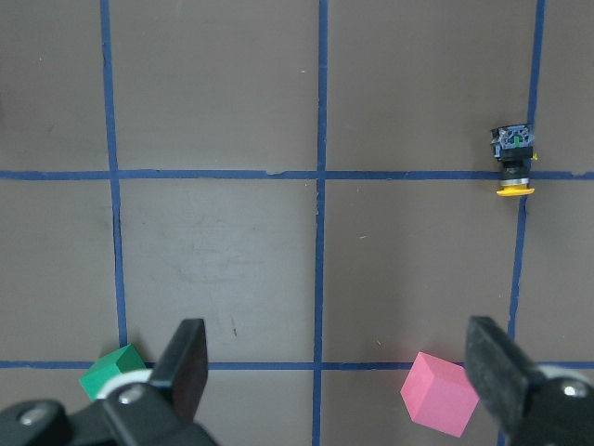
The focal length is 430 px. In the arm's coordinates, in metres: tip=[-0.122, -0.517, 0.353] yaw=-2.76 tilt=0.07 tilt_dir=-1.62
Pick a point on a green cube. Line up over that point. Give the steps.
Green cube: pixel (124, 360)
Where the gripper would land: (312, 213)
Offset right in the image ≈ -0.219 m
Offset up in the image ≈ -0.163 m
Image right, in the arm's axes = (cos(yaw), sin(yaw)) = (cos(-2.76), sin(-2.76)) = (-0.928, -0.372)
Image up, in the arm's axes = (-sin(yaw), cos(yaw)) = (0.372, -0.928)
Move = offset right × image right + offset up × image up = -0.219 × (-0.928, -0.372) + (-0.163) × (0.372, -0.928) = (0.143, 0.233) m
Goal = tip + move = (-0.122, -0.517) + (0.143, 0.233) = (0.021, -0.284) m
Distance to move = √(0.143² + 0.233²) = 0.273 m
Already lined up (within 0.02 m)? 0.273 ≥ 0.02, so no
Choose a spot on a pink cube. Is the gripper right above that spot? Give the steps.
Pink cube: pixel (438, 394)
Where the gripper would land: (312, 213)
Offset right in the image ≈ 0.134 m
Offset up in the image ≈ -0.195 m
Image right, in the arm's axes = (cos(yaw), sin(yaw)) = (cos(-2.76), sin(-2.76)) = (-0.928, -0.372)
Image up, in the arm's axes = (-sin(yaw), cos(yaw)) = (0.372, -0.928)
Move = offset right × image right + offset up × image up = 0.134 × (-0.928, -0.372) + (-0.195) × (0.372, -0.928) = (-0.197, 0.131) m
Goal = tip + move = (-0.122, -0.517) + (-0.197, 0.131) = (-0.319, -0.386) m
Distance to move = √((-0.197)² + 0.131²) = 0.237 m
Lined up (within 0.02 m)? 0.237 ≥ 0.02, so no
